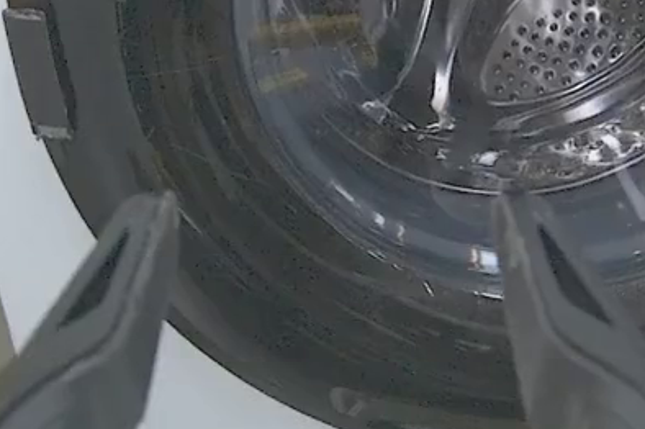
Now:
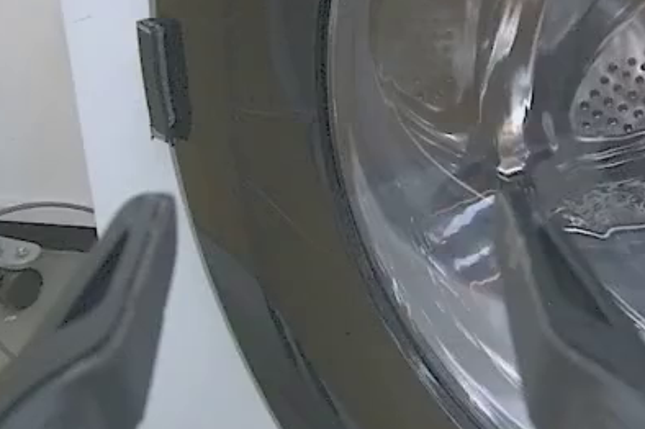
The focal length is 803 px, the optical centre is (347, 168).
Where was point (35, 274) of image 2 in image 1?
out of view
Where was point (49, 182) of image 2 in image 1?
out of view
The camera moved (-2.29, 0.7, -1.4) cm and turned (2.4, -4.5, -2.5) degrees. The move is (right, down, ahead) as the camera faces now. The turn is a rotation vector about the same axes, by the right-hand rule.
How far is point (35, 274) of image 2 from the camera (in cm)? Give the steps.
Same point in image 1: out of view, so can't triangulate
Depth ≈ 104.7 cm
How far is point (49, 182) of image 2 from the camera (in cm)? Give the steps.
Same point in image 1: out of view, so can't triangulate
Depth ≈ 110.3 cm
